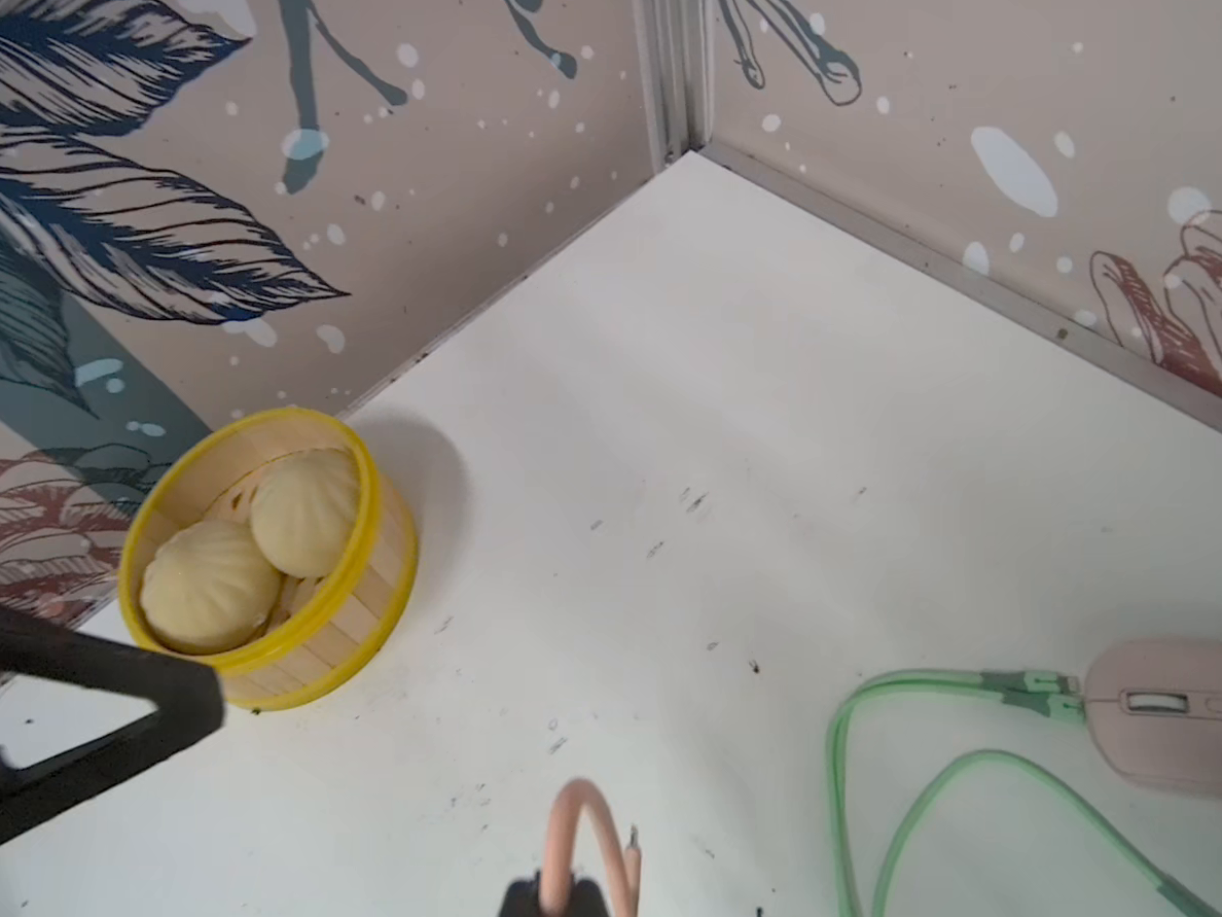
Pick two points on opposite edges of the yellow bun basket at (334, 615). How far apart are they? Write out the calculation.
Real size: about 17.4 cm
Edges: (160, 481), (390, 630)
Size in the image = sqrt((390 - 160)^2 + (630 - 481)^2) = 274 px
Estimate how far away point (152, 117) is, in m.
0.394
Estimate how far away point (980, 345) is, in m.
0.418
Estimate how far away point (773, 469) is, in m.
0.410
